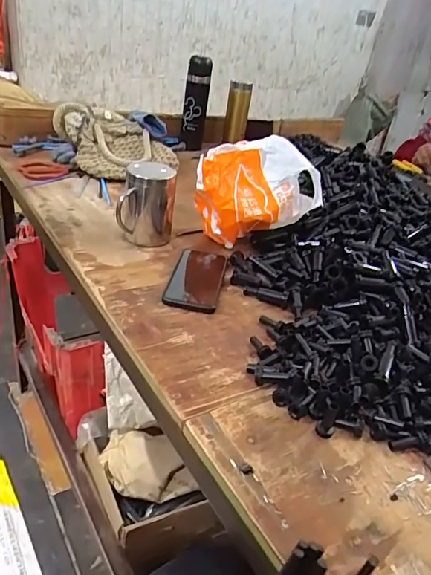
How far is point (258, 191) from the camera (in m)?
0.709
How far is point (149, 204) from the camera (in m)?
0.698
